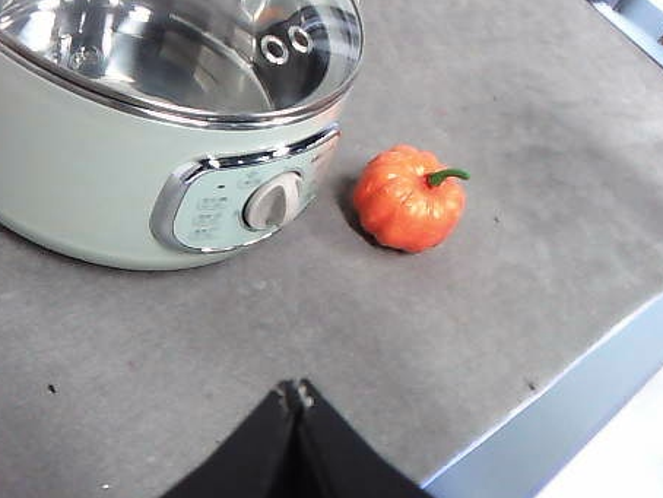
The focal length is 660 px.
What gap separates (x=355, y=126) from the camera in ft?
1.925

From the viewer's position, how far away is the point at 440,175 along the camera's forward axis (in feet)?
1.574

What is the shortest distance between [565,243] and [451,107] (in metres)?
0.174

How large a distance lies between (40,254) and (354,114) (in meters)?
0.311

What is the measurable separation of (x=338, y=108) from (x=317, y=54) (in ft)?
0.226

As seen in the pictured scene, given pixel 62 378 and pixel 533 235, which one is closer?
pixel 62 378

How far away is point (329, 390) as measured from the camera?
40.8 cm

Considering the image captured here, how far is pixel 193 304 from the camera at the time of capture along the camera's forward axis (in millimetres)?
407

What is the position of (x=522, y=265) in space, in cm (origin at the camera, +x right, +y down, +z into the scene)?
(15.7, 1.4, 55.8)

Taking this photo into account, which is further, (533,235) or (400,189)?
(533,235)

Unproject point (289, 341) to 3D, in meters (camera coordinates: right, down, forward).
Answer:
(-0.026, 0.059, 0.419)

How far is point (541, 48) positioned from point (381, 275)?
478 millimetres

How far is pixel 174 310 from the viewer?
39.9 cm

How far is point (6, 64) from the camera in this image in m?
0.289

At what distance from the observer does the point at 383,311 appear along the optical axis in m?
0.467

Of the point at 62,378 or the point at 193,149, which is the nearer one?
the point at 193,149

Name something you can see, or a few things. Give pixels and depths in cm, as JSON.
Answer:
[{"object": "pot", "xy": [95, 152], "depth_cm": 31.0}]

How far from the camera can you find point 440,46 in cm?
73.3
